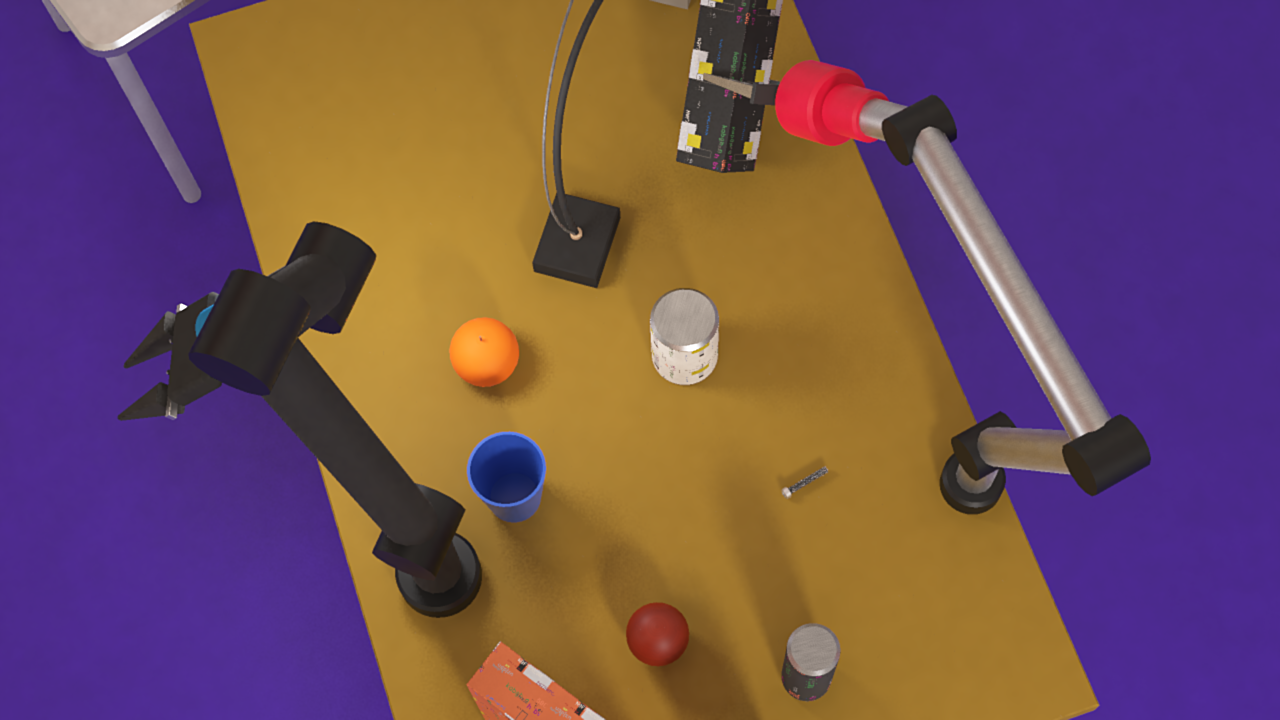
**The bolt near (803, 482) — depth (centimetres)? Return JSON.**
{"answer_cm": 208}

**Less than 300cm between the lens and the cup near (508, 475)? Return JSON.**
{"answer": true}

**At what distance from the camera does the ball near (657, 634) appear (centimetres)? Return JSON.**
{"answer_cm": 197}

